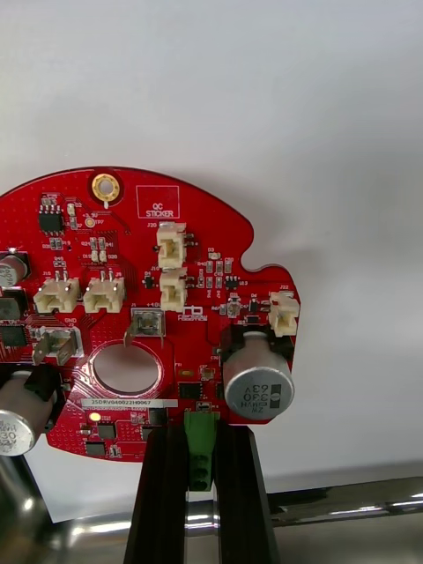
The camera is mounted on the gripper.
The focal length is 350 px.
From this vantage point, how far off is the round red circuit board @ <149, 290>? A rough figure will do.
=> ~92 millimeters
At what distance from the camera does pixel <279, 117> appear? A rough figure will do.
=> ~93 millimeters
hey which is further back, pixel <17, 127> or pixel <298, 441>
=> Pixel <298, 441>
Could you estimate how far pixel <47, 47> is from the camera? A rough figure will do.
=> ~87 millimeters
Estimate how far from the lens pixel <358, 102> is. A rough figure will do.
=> ~92 millimeters
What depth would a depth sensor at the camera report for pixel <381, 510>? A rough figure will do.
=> ~143 millimeters
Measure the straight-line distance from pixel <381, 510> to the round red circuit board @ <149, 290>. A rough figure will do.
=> ~139 millimeters
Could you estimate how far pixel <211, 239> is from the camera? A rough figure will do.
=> ~88 millimeters
